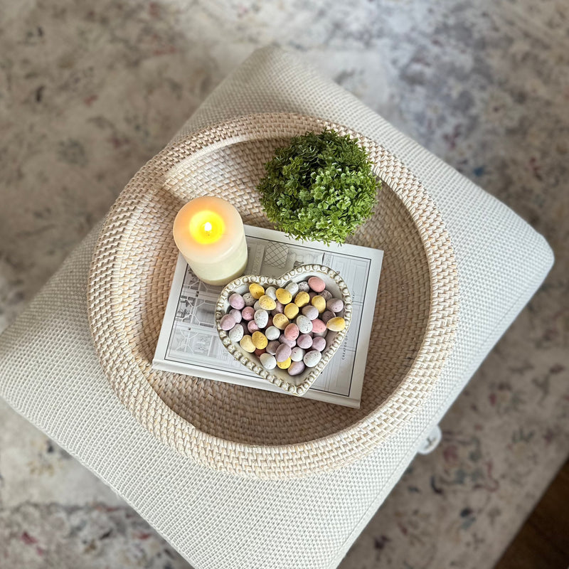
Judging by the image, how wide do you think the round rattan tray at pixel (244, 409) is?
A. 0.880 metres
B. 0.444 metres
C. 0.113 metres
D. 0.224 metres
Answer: B. 0.444 metres
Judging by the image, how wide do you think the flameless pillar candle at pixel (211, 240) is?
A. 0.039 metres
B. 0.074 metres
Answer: B. 0.074 metres
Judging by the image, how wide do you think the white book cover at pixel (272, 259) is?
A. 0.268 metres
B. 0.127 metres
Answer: A. 0.268 metres
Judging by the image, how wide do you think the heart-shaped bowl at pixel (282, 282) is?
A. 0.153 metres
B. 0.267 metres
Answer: A. 0.153 metres
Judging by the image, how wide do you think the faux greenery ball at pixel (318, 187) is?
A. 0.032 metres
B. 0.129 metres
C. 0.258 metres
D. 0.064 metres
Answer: B. 0.129 metres
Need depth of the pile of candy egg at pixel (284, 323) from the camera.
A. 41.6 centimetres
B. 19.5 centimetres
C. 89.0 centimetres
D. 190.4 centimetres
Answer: C. 89.0 centimetres
